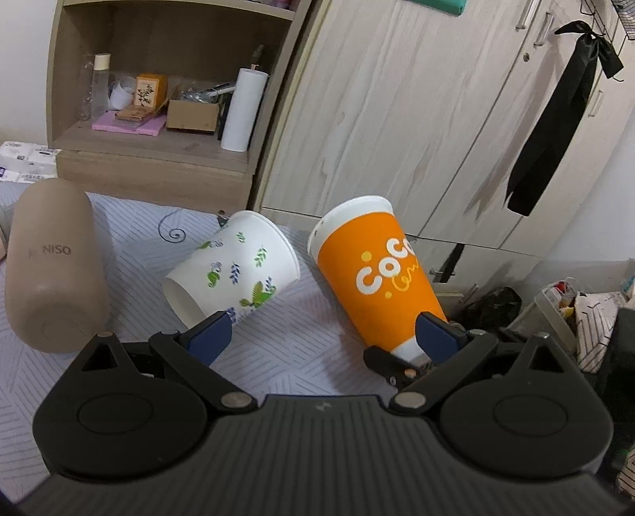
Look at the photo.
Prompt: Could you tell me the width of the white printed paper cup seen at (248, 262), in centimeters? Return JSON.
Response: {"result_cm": 5.6}

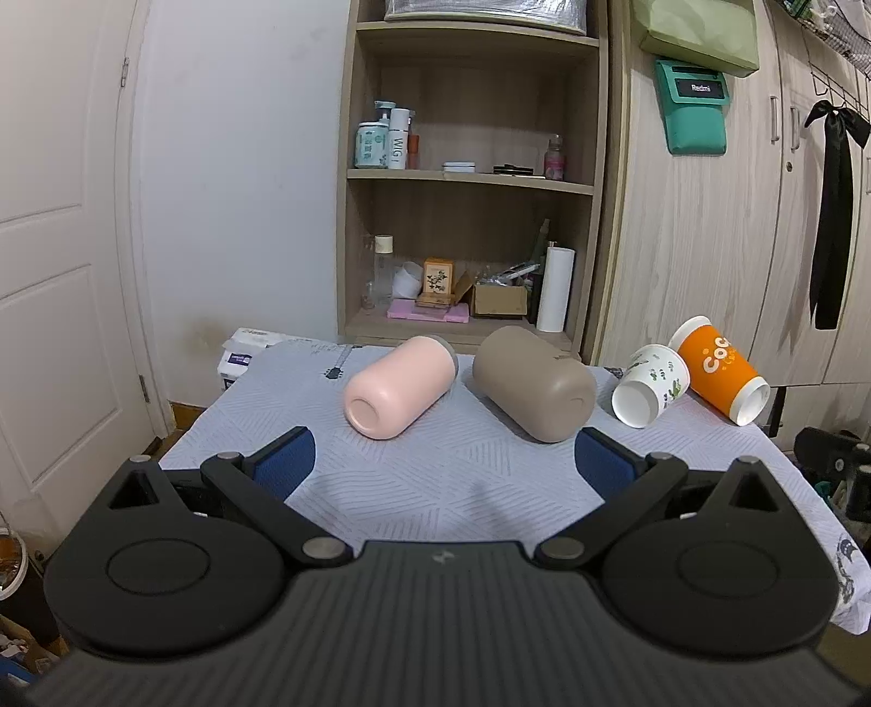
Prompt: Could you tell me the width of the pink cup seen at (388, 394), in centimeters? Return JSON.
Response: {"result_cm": 5.7}

